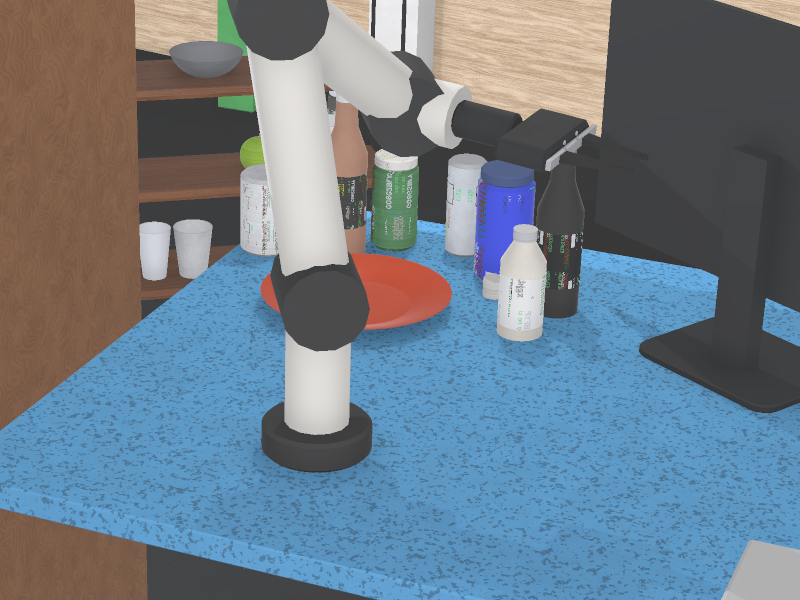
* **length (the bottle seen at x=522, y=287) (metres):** 0.15
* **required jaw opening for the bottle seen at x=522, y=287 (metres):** 0.06
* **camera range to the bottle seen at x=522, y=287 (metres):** 2.49
